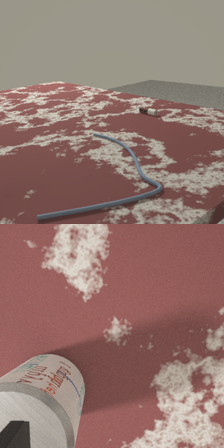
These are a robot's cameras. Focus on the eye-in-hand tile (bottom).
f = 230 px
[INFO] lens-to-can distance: 5.3 inches
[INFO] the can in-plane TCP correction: left 1.9 inches, then up 0.1 inches
